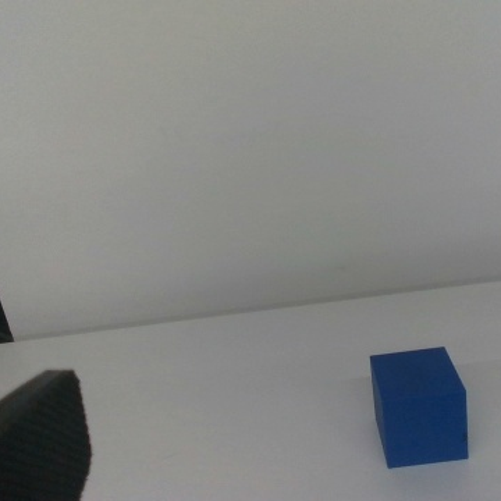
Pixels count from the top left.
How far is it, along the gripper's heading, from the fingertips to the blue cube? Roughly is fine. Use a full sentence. For the fingertips to be even with the blue cube, the arm must advance 21 cm.
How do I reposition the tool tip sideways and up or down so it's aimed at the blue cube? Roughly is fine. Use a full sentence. Aiming the tool tip at the blue cube without moving forward requires 6 cm to the right and 15 cm down.
